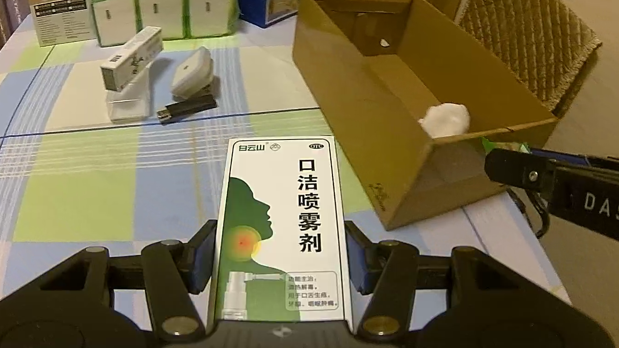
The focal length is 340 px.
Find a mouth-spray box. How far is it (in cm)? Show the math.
Position in the image: (279, 220)
Edge pixels: (216, 232), (344, 230)
Size in pixels = √((344 − 216)² + (232 − 230)²) = 128 px
Actual size ≈ 5.3 cm
Distance = focal length × actual size / size in pixels = 340 × 5.3 / 128 = 14.1 cm
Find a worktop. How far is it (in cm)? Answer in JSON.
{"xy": [61, 174], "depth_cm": 35.0}
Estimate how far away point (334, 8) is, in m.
0.503
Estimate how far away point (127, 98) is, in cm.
42.7
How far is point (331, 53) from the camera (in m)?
0.406
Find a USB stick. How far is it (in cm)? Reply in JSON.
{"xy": [187, 107], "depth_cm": 43.9}
